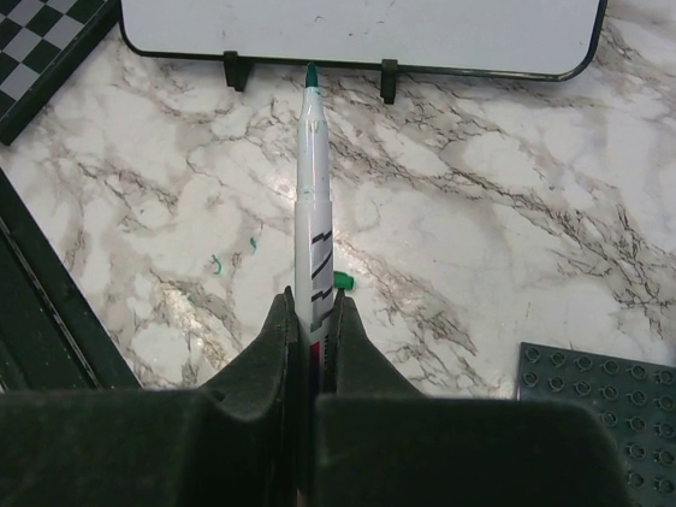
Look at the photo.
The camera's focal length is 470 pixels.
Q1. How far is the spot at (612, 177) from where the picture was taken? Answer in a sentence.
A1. The spot at (612, 177) is at a depth of 0.355 m.

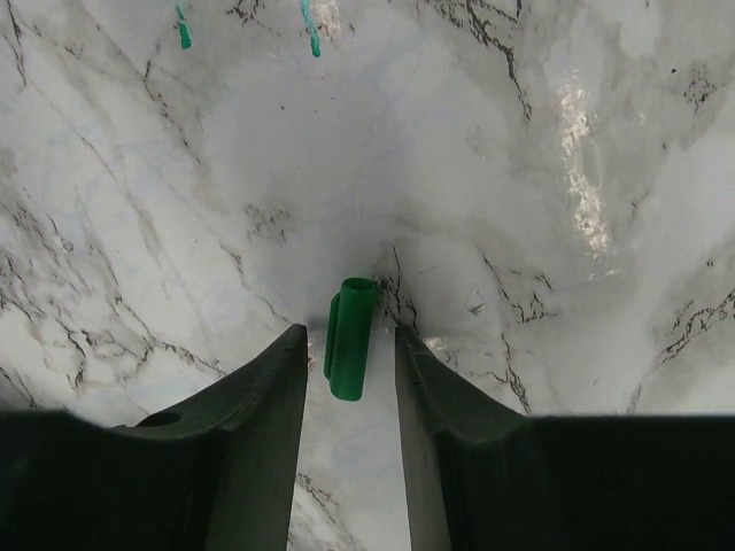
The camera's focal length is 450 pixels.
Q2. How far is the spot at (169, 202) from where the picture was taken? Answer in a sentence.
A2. The spot at (169, 202) is at a depth of 0.142 m.

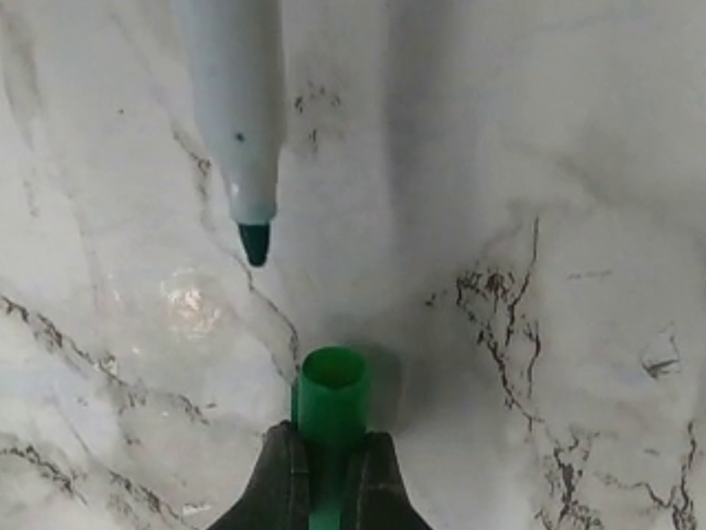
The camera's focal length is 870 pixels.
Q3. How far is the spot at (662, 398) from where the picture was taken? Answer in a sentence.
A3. The spot at (662, 398) is at a depth of 0.141 m.

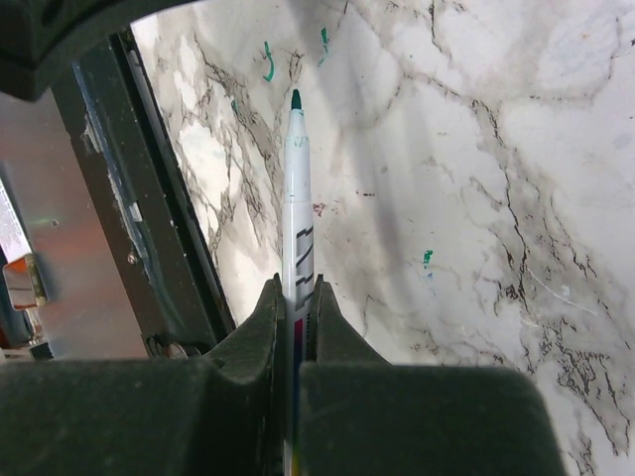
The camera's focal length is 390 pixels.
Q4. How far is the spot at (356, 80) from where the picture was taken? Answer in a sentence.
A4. The spot at (356, 80) is at a depth of 0.165 m.

